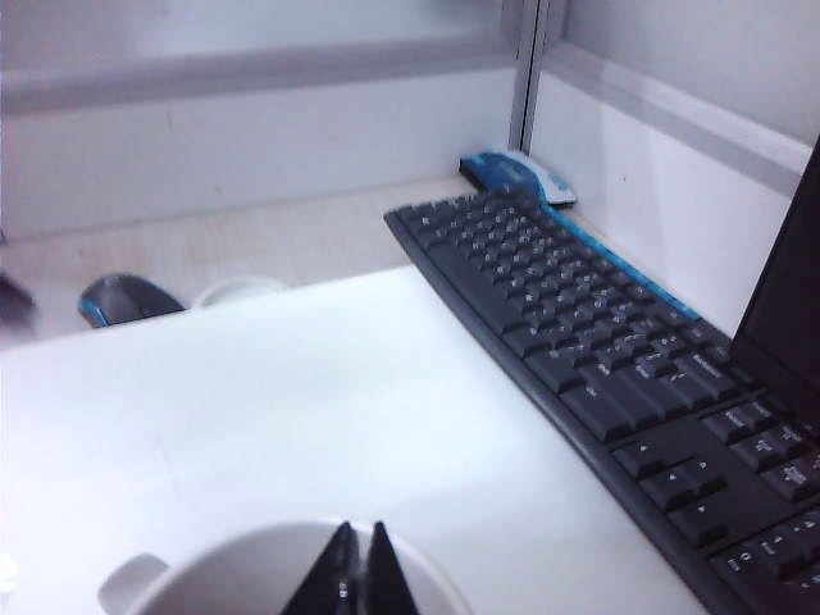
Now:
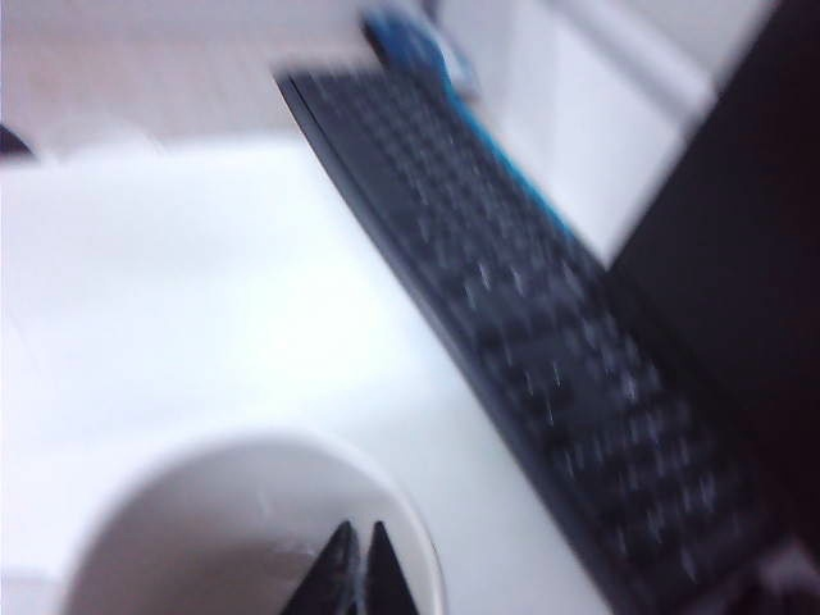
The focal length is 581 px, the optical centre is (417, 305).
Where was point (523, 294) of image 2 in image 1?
[646, 374]
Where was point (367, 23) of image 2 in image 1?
[463, 163]
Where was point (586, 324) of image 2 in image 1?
[727, 405]
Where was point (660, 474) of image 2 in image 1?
out of view
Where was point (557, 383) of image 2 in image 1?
[703, 470]
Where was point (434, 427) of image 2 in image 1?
[567, 528]
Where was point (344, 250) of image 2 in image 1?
[455, 356]
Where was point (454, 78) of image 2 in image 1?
[553, 199]
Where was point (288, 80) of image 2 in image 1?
[396, 216]
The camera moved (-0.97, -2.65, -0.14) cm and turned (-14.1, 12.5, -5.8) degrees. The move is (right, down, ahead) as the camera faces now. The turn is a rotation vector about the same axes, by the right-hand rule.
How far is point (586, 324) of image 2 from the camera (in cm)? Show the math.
In image 1: (727, 405)
Lens distortion: small
Without the rotation = (727, 405) rotated by (14.1, -12.5, 5.8) degrees = (572, 280)
Shift in y = 280 − 324 = -44 px
Pixels from centre = 280 − 305 = -25 px
Depth = (focal length × move down − pixels from centre × move ahead) ÷ shift = (581 × (-2.65) − (-25) × (-0.14)) ÷ (-44) = (-1539.65 − 3.5) ÷ (-44) = -1543.15 ÷ (-44) = 35.1 cm
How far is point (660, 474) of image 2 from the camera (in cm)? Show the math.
In image 1: out of view, so can't triangulate
Depth ≈ 28.9 cm
